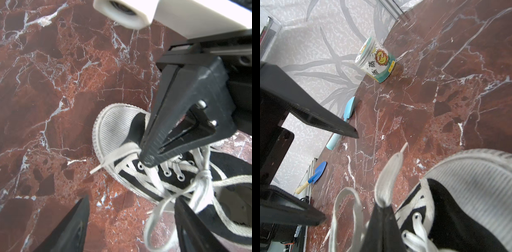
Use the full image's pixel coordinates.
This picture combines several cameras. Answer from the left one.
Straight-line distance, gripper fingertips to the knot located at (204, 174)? about 8.3 cm
